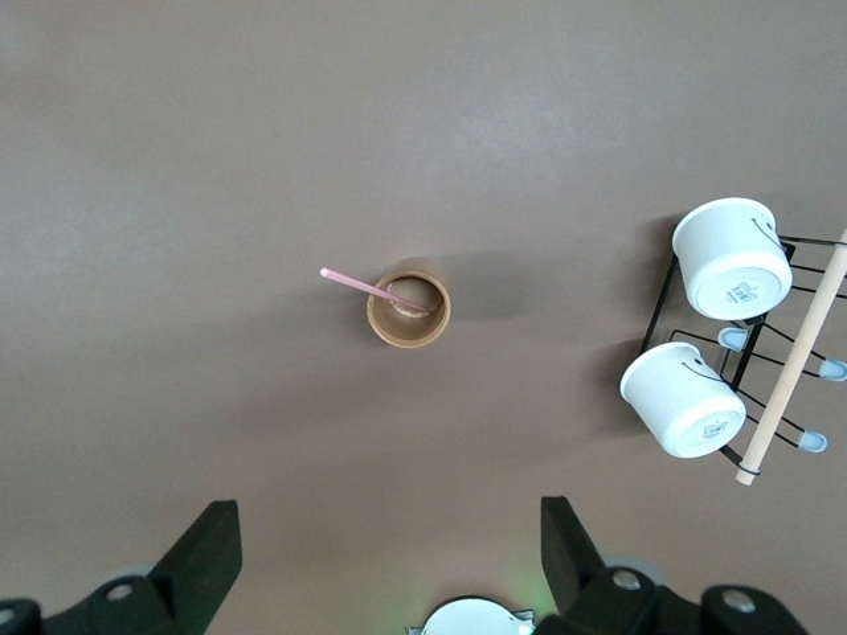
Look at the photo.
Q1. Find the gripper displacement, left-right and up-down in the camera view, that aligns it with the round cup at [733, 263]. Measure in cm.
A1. 28.7 to the right, 7.5 up

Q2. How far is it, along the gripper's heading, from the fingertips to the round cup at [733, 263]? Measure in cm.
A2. 29.6

